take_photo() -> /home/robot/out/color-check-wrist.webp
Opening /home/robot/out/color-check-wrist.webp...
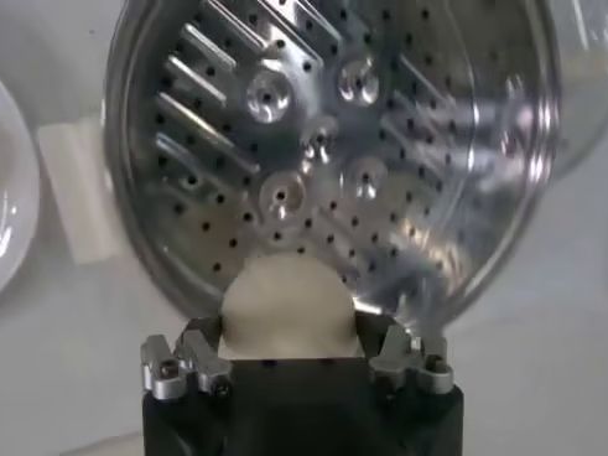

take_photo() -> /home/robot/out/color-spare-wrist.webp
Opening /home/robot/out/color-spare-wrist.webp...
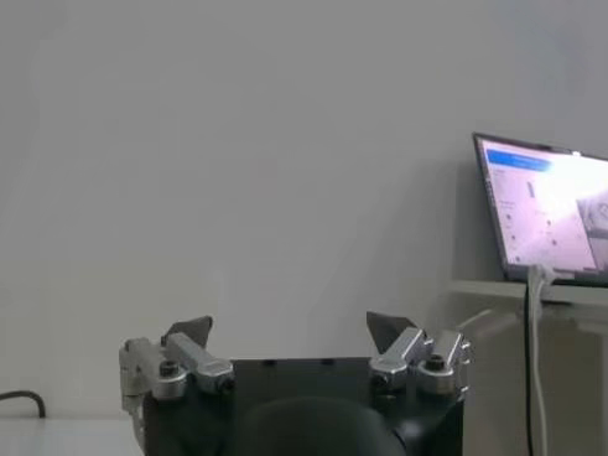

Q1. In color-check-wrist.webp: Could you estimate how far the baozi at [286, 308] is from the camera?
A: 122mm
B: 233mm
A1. B: 233mm

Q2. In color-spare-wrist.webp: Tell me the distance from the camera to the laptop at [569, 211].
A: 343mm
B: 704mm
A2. B: 704mm

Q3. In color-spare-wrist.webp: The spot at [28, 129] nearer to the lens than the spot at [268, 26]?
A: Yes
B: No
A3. A: Yes

